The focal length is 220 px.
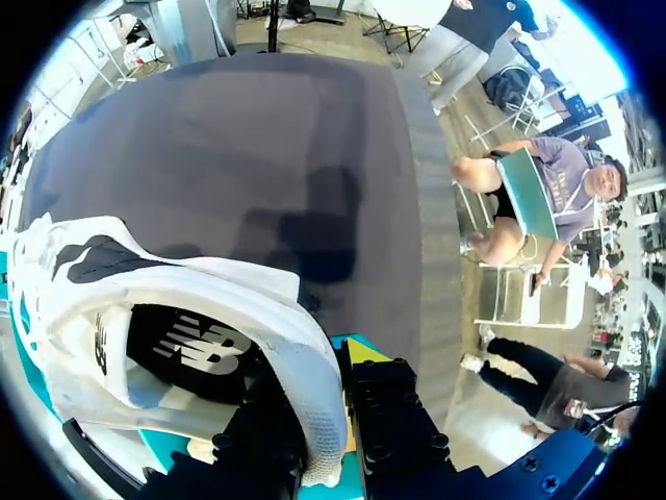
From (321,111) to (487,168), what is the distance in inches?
30.66

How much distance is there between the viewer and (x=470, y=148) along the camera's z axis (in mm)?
1460

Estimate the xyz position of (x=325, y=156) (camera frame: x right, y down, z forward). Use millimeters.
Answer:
(-11, -175, 364)

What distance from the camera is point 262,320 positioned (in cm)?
6.6

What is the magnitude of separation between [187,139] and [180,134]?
2.6 centimetres

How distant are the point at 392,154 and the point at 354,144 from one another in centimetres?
8.1

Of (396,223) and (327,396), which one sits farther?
(396,223)

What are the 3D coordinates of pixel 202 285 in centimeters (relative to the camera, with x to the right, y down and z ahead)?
(-4.4, 1.0, 6.5)

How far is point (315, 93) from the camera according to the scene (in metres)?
0.371

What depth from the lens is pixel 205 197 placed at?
0.317m

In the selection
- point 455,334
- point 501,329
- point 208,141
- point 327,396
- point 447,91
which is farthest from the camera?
point 501,329

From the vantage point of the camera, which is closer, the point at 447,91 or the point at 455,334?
the point at 455,334

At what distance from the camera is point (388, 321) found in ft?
1.209

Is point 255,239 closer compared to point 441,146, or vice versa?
point 255,239

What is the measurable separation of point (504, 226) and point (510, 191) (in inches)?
6.41

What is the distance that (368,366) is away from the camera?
0.085m

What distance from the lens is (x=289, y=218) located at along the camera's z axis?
0.345 meters

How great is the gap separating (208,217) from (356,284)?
0.270 m

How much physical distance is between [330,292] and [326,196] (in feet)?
0.519

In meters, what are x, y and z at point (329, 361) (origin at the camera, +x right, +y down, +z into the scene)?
(-0.001, 0.038, 0.072)

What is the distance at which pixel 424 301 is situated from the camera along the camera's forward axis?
38.6 cm

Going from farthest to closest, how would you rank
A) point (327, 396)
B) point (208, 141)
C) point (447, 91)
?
point (447, 91) → point (208, 141) → point (327, 396)

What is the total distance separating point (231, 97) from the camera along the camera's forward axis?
1.092 ft
